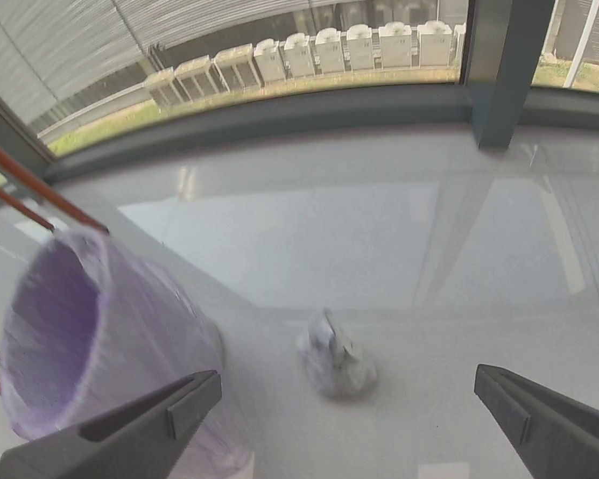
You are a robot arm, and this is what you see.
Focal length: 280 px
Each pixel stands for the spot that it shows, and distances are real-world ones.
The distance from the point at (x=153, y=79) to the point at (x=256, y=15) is 30.1 centimeters.
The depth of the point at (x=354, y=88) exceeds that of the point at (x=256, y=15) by 8.7 centimeters.
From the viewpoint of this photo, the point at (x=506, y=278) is 31.2 centimeters away.
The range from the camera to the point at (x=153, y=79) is 57.3 centimeters.
